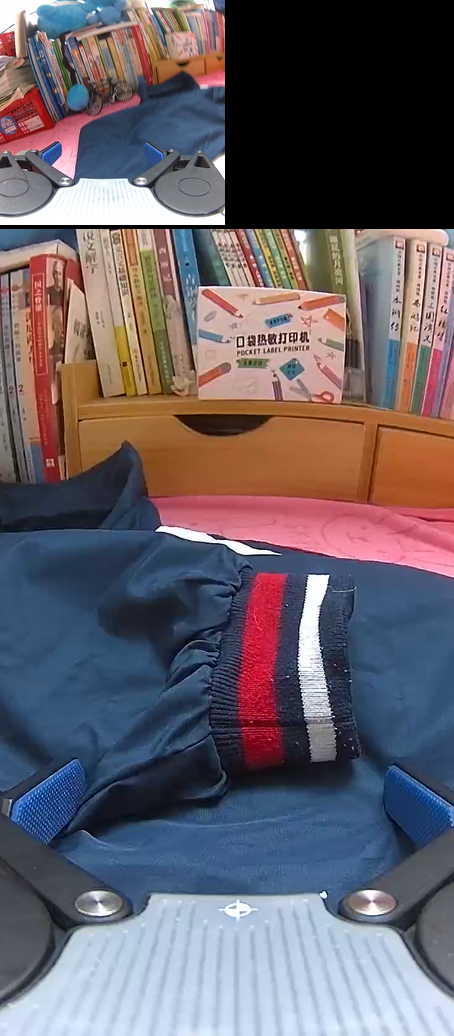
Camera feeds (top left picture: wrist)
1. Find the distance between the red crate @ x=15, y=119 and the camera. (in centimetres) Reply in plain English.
About 34.7 cm.
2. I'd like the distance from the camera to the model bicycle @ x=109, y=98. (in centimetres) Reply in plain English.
About 40.0 cm from the camera.
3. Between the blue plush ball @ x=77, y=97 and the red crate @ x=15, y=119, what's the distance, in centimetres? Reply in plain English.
Somewhere around 23.6 cm.
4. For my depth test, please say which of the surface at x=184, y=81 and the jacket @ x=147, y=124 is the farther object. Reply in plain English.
The surface at x=184, y=81 is further away.
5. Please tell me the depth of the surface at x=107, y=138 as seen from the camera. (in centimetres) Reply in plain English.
Around 23.6 cm.
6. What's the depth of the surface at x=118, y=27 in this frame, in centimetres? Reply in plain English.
33.5 cm from the camera.
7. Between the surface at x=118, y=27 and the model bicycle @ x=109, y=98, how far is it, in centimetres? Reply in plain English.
About 22.9 cm apart.
